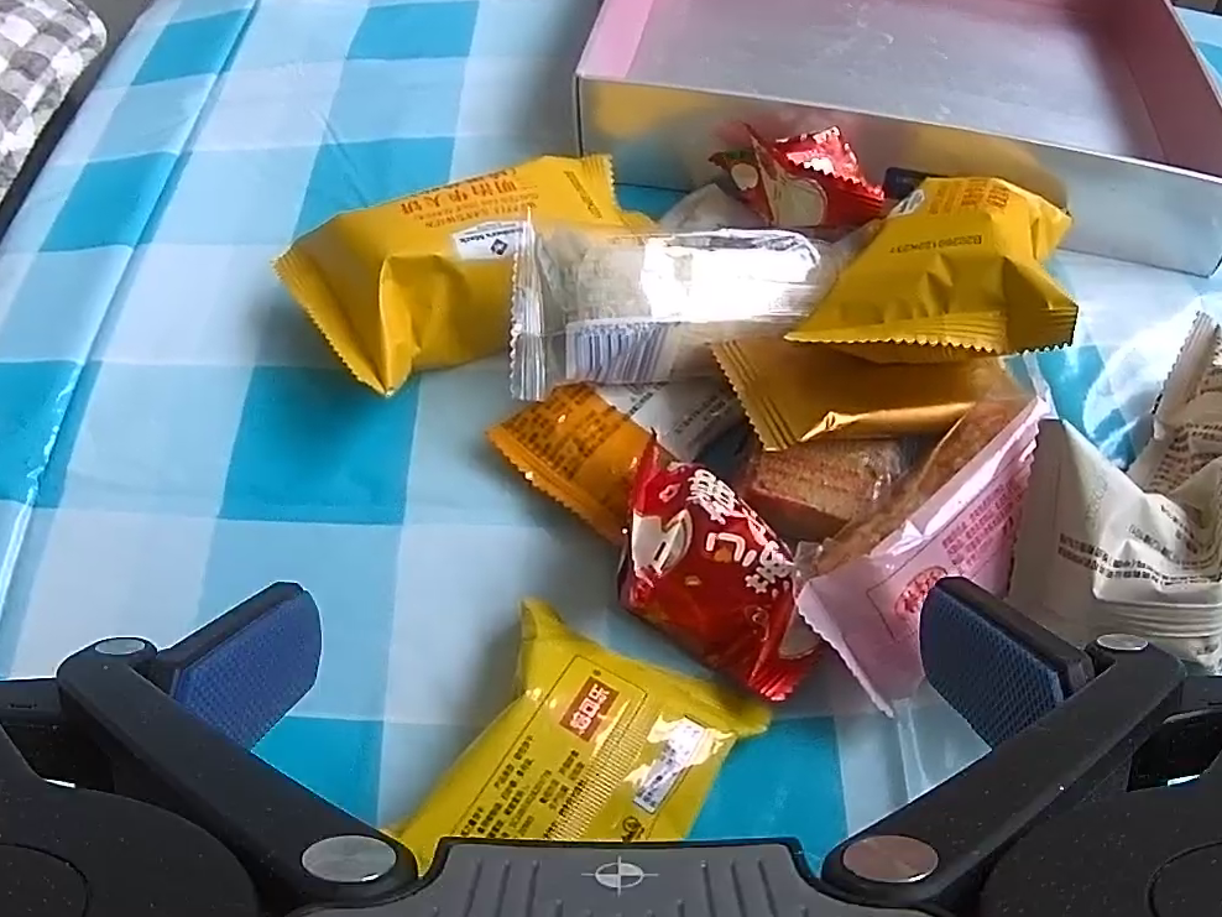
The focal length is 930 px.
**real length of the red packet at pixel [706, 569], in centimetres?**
5.7 centimetres

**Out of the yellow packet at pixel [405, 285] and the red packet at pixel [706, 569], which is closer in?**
The red packet

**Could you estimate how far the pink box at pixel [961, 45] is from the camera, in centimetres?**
39.3 centimetres

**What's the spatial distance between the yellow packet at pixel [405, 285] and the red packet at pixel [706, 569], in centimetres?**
11.4 centimetres

